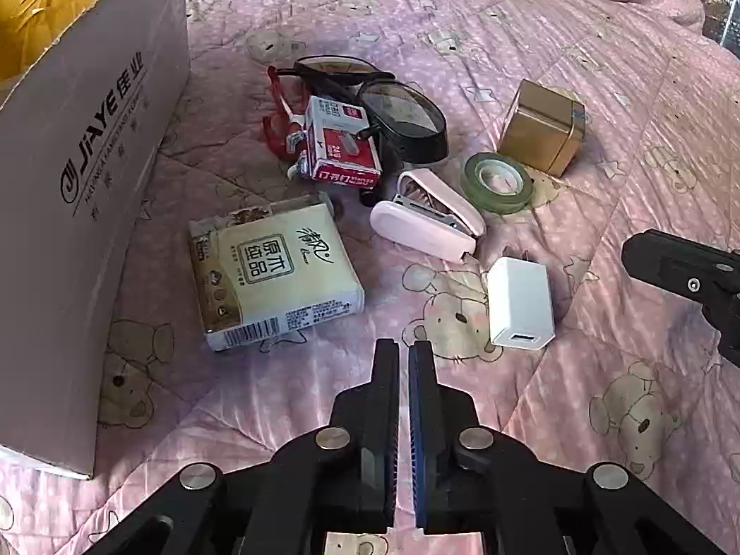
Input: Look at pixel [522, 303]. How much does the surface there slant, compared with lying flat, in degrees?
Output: 6
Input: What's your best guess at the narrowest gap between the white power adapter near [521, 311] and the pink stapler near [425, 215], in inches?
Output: 0.6
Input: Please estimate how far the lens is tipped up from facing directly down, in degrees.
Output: 32
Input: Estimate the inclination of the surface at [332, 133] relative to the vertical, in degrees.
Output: 79
